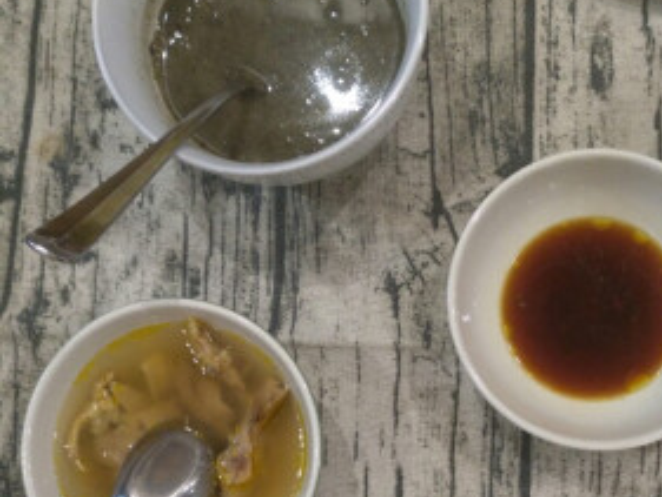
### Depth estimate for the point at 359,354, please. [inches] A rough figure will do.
approximately 27in

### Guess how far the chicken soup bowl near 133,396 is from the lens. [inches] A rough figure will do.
approximately 26in

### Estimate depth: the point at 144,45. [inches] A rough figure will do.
approximately 25in

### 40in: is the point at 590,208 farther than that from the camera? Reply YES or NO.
NO

